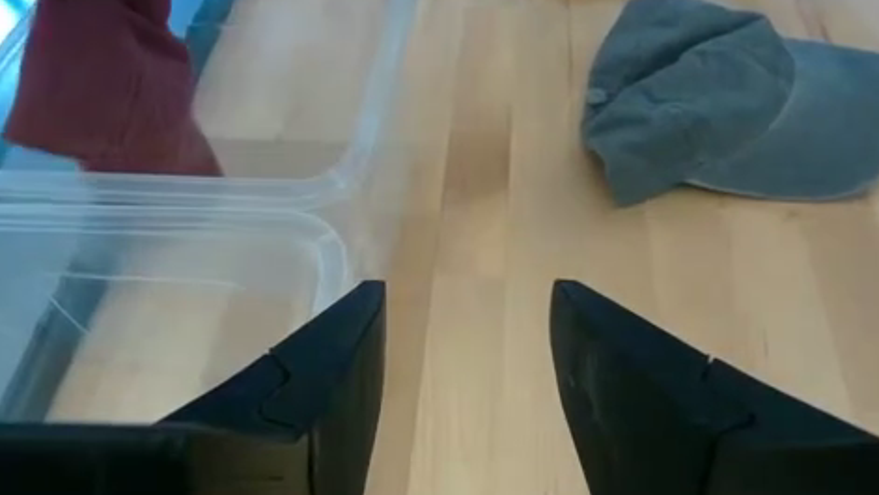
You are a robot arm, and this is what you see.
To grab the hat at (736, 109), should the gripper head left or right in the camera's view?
right
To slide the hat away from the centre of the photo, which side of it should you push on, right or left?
left
